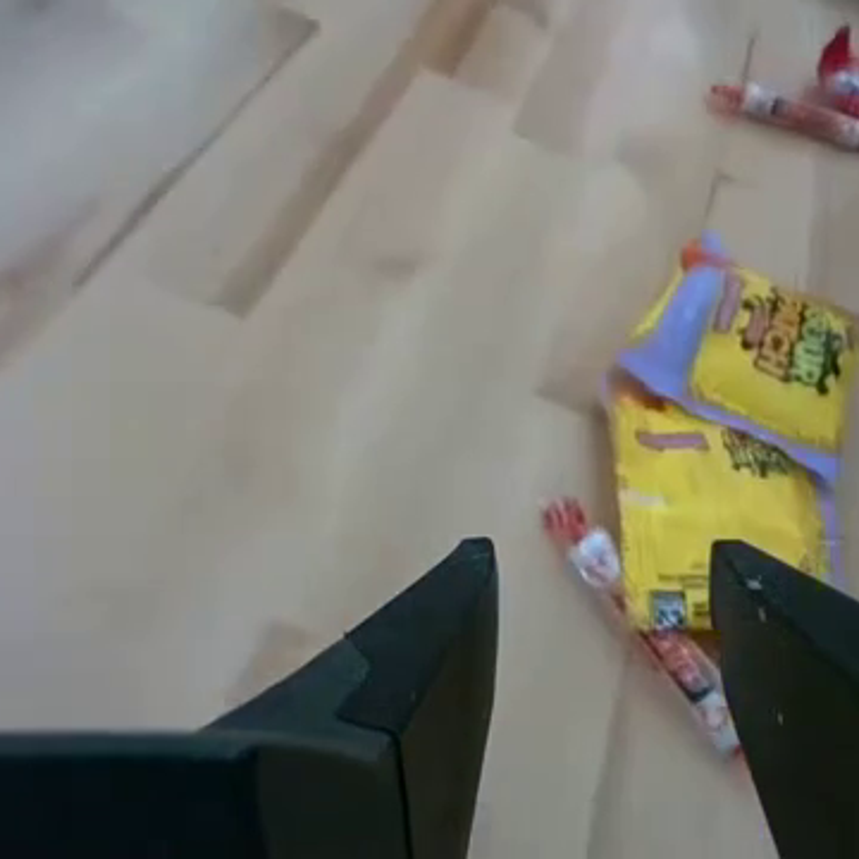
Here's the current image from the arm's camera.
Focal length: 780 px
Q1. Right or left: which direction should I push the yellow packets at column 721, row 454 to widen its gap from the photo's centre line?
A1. right

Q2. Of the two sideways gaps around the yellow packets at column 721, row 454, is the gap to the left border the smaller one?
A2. no

